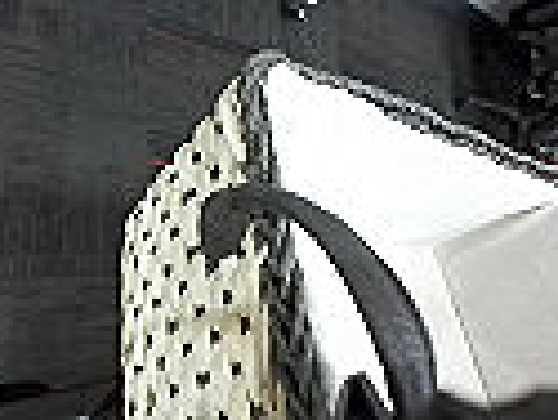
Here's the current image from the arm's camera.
What depth does the camera see the spot at (15, 96) at (m)? Just the number.
0.77
Could you estimate how far the spot at (350, 51) is from the camera (m)? Just the number.
1.39
Does the spot at (506, 207) lie farther from the camera than the spot at (453, 73)?
no
What's the spatial distance between the spot at (511, 60) and the spot at (15, 96) (m)? Just the number.
2.27
